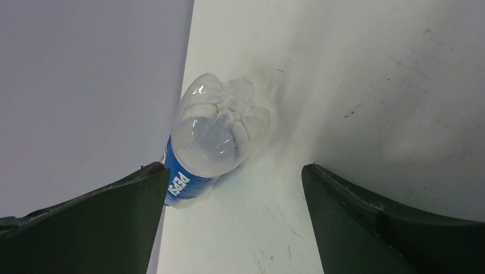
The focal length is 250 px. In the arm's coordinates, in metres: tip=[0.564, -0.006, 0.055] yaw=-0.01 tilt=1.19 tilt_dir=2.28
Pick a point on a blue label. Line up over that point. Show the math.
Blue label: pixel (187, 185)
Going straight down, the gripper lands at: (288, 159)
Gap right in the picture: about -0.080 m
Gap up in the picture: about -0.031 m
Picture right, in the arm's axes = (cos(yaw), sin(yaw)) = (cos(-0.01), sin(-0.01)) = (1.000, -0.010)
Picture up, in the arm's axes = (-sin(yaw), cos(yaw)) = (0.010, 1.000)
Move = gap right * picture right + gap up * picture up = -0.080 * (1.000, -0.010) + (-0.031) * (0.010, 1.000) = (-0.080, -0.030) m
New position = tip + move = (0.564, -0.006) + (-0.080, -0.030) = (0.484, -0.036) m
Distance to move = sqrt((-0.080)^2 + (-0.030)^2) = 0.085 m
Lined up to begin with (within 0.02 m)? 0.085 >= 0.02, so no
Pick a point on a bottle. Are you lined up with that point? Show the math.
Bottle: pixel (221, 123)
Going straight down, the gripper lands at: (288, 159)
Gap right in the picture: about -0.022 m
Gap up in the picture: about 0.026 m
Picture right, in the arm's axes = (cos(yaw), sin(yaw)) = (cos(-0.01), sin(-0.01)) = (1.000, -0.010)
Picture up, in the arm's axes = (-sin(yaw), cos(yaw)) = (0.010, 1.000)
Move = gap right * picture right + gap up * picture up = -0.022 * (1.000, -0.010) + 0.026 * (0.010, 1.000) = (-0.022, 0.026) m
New position = tip + move = (0.564, -0.006) + (-0.022, 0.026) = (0.542, 0.020) m
Distance to move = sqrt((-0.022)^2 + 0.026^2) = 0.034 m
Lined up (within 0.02 m)? 0.034 >= 0.02, so no
